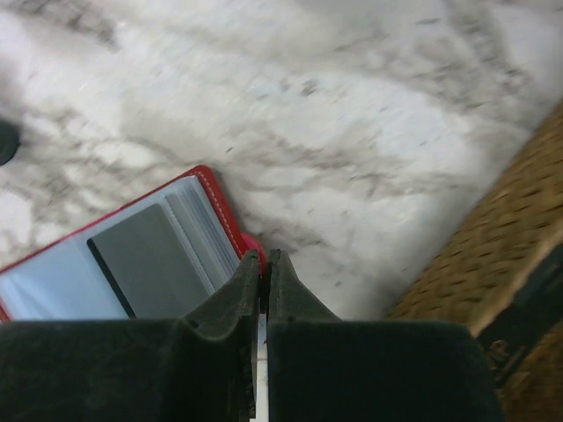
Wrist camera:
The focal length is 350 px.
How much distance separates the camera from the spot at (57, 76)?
about 7.3 inches
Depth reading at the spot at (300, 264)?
about 7.5 inches
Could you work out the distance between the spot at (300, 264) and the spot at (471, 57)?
about 5.4 inches
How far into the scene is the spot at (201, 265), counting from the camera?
about 7.4 inches
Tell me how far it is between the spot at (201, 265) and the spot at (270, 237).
about 1.6 inches
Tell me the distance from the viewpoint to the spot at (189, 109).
about 7.2 inches
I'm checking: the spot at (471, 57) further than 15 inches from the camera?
no
